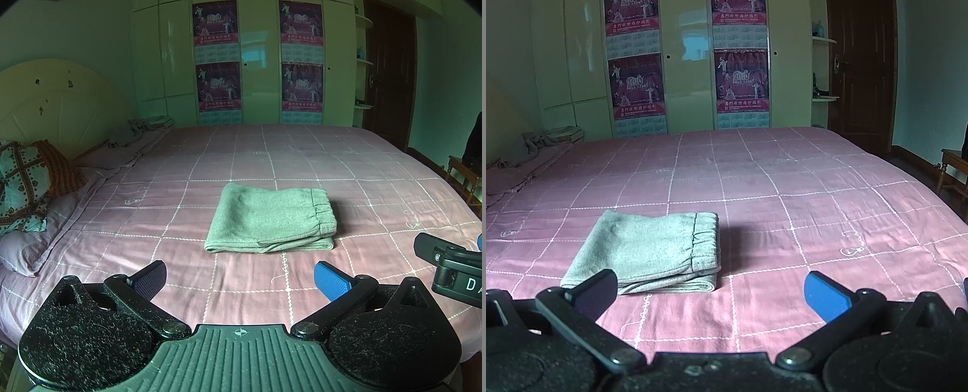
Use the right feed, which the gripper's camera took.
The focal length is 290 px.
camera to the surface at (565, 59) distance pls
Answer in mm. 1631
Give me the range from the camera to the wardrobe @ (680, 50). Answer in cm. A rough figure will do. 177
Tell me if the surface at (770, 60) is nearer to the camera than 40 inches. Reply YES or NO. NO
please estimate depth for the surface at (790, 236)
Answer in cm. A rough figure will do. 63
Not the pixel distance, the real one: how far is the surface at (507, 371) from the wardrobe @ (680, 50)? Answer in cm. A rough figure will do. 203
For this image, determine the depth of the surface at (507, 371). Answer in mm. 39
